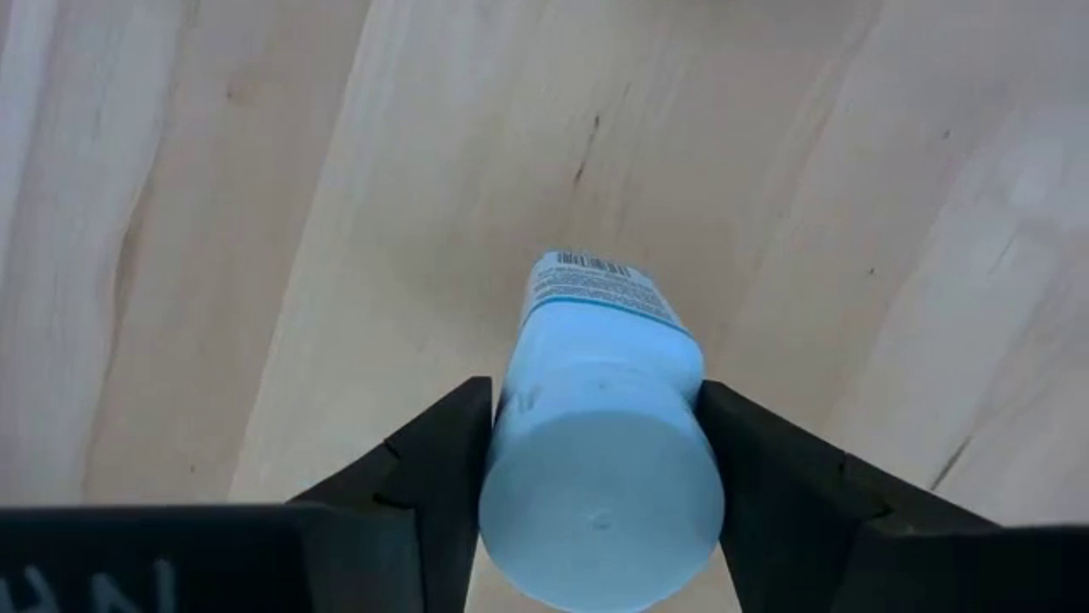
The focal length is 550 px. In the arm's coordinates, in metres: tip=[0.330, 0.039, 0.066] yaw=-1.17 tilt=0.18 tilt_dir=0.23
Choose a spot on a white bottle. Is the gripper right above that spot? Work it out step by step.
White bottle: at (599, 469)
Where the gripper would land: (600, 407)
Error right in the image ≈ -0.003 m
Error up in the image ≈ -0.001 m
Image right, in the arm's axes = (cos(yaw), sin(yaw)) = (cos(-1.17), sin(-1.17)) = (0.390, -0.921)
Image up, in the arm's axes = (-sin(yaw), cos(yaw)) = (0.921, 0.390)
Move = error right × image right + error up × image up = -0.003 × (0.390, -0.921) + (-0.001) × (0.921, 0.390) = (-0.002, 0.002) m
Goal = tip + move = (0.330, 0.039) + (-0.002, 0.002) = (0.328, 0.041) m
Length of the move = √((-0.002)² + 0.002²) = 0.003 m
Lined up (within 0.02 m)? 0.003 < 0.02, so yes
